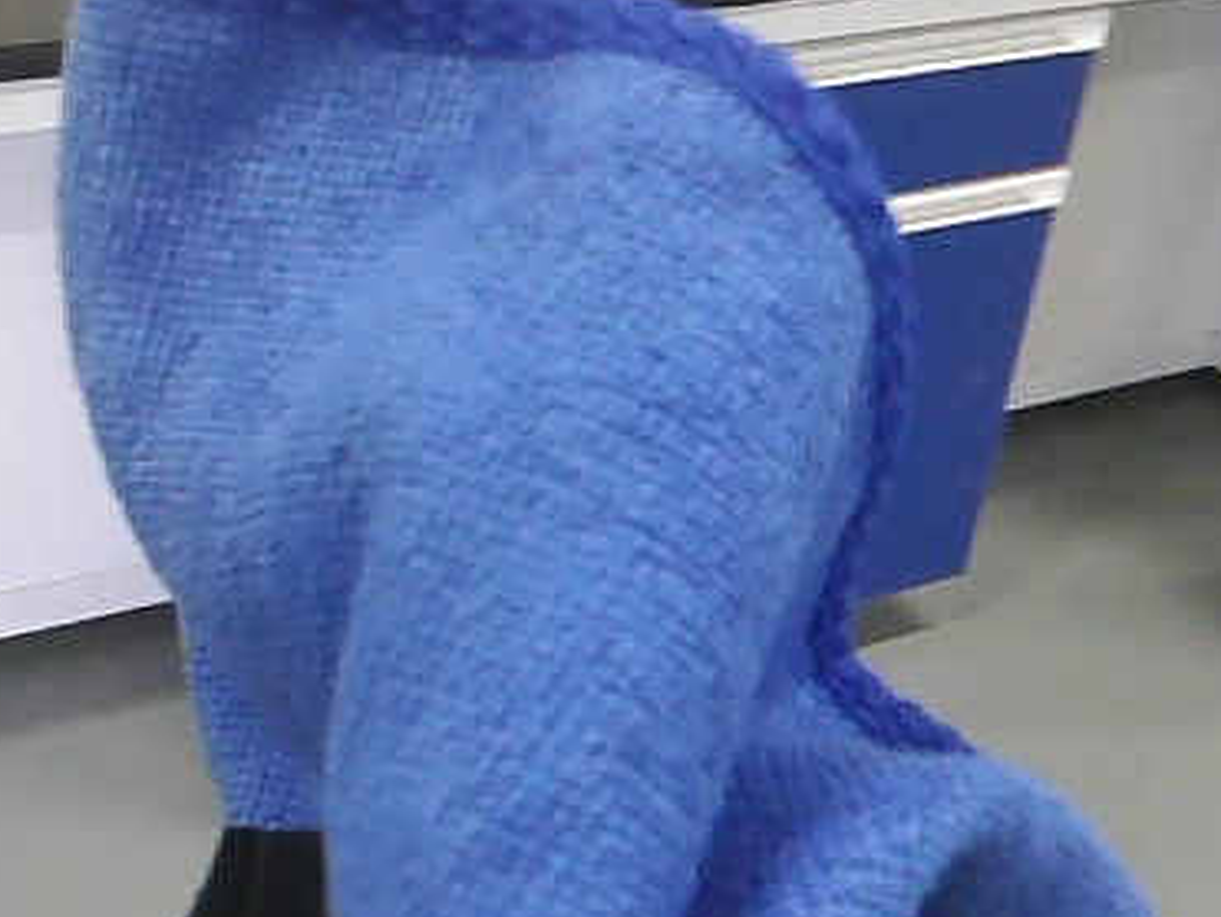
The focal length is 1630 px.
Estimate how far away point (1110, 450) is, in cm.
216.6
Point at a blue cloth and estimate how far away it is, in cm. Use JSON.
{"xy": [536, 634], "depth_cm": 8.9}
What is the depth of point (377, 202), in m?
0.112
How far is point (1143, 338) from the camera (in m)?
2.239
